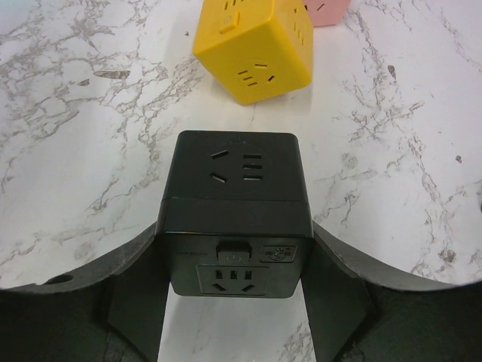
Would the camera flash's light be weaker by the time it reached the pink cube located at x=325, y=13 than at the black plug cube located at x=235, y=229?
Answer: yes
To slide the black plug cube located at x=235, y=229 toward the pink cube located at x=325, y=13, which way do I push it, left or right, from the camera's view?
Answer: right
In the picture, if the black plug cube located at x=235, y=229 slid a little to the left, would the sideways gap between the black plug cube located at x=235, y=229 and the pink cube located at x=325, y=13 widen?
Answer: yes
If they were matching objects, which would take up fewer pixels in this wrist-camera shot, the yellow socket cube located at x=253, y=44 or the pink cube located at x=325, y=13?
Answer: the pink cube
